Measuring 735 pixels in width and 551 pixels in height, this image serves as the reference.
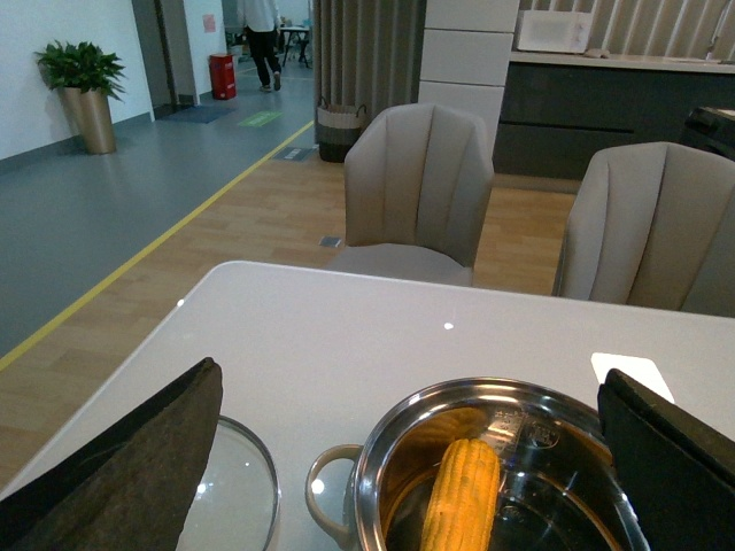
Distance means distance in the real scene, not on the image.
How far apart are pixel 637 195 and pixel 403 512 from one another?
3.423ft

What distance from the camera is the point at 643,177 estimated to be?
3.635ft

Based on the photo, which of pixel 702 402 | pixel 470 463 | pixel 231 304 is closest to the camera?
pixel 470 463

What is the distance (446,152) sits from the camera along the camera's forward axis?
1.45m

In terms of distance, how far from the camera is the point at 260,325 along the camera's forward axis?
713 mm

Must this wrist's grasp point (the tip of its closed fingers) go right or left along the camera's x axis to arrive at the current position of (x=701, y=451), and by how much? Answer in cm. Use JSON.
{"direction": "right", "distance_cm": 4.5}

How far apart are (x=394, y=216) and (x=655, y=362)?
1.05 m

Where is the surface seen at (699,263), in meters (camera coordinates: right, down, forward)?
(0.826, -0.047, 1.125)

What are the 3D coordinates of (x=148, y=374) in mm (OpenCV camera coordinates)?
(-291, 123, 608)

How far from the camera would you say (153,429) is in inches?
2.94

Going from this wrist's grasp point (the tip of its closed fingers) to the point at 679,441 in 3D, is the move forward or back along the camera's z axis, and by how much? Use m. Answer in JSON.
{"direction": "back", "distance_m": 0.024}

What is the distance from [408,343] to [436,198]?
0.93 m

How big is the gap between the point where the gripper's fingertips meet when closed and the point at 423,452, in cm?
31.7

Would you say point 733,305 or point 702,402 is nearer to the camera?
point 702,402

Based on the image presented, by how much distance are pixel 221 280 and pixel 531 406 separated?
60.3 cm

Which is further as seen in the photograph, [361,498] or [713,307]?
[713,307]

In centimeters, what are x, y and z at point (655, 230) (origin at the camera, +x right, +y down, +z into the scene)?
(72.0, -13.1, 113.6)

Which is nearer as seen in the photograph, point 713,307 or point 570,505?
point 570,505

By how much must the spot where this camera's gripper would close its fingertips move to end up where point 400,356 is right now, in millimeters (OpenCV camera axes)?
(39, 85, 557)

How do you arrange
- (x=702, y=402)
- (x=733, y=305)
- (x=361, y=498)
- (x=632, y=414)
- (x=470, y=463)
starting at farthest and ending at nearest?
(x=733, y=305) → (x=702, y=402) → (x=470, y=463) → (x=361, y=498) → (x=632, y=414)

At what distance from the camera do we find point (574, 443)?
36.8cm

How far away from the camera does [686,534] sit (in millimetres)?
77

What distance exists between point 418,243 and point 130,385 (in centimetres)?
118.3

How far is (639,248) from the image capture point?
1.15 meters

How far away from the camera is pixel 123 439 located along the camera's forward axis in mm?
72

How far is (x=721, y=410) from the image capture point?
0.58 metres

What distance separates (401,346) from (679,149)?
37.21 inches
